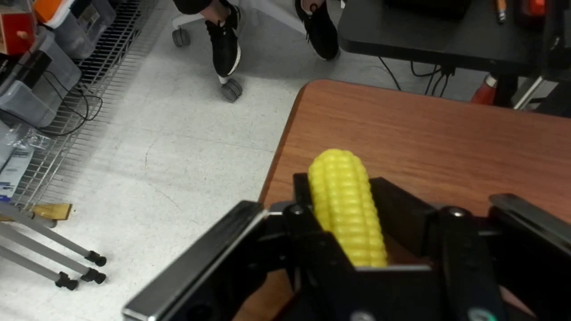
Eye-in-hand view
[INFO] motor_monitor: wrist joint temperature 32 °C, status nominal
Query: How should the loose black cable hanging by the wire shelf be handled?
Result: Lift it gently, without tugging.
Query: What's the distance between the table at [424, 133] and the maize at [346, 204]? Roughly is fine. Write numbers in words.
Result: Eight centimetres.
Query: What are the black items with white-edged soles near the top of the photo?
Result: A pair of shoes
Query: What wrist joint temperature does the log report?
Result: The log reports a wrist joint temperature of 32 °C.
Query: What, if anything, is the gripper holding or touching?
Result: The gripper is holding a yellow ear of corn that appears to be a toy.
